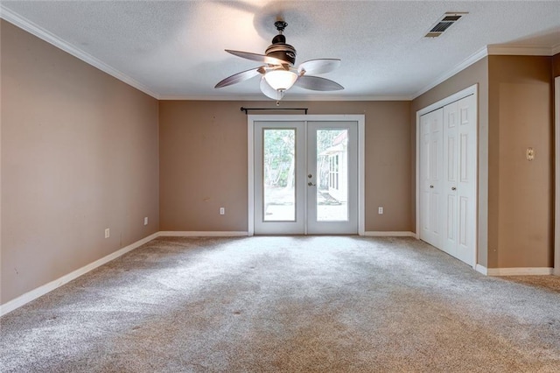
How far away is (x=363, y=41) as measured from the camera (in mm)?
2814

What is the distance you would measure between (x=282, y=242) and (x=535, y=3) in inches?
150

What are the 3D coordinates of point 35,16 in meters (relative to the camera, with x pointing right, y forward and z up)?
(-2.02, 2.32, 1.41)

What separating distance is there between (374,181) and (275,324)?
3.51 metres

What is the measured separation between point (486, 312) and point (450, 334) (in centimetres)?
56

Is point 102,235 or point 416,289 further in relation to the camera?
point 102,235

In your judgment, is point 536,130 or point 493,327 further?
point 536,130

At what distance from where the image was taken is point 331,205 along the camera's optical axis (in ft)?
16.3

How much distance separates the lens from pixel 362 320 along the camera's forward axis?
6.81 ft

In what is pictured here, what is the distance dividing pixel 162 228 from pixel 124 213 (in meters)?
1.09

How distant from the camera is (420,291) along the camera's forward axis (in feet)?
8.56

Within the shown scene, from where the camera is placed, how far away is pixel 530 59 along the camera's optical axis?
3008mm

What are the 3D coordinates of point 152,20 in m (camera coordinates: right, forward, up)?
(-1.09, 2.42, 1.43)

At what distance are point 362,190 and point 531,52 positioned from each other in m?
2.72

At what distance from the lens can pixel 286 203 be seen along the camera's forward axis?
4969 mm

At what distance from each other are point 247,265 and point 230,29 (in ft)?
8.18

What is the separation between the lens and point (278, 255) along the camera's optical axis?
378cm

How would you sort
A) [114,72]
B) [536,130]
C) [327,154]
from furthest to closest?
[327,154] → [114,72] → [536,130]

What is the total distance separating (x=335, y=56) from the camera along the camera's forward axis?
3162 millimetres

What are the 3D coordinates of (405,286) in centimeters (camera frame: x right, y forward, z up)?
(121, 271, -97)

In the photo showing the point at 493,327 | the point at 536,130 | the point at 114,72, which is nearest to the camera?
the point at 493,327

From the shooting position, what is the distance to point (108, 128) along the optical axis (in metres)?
3.52
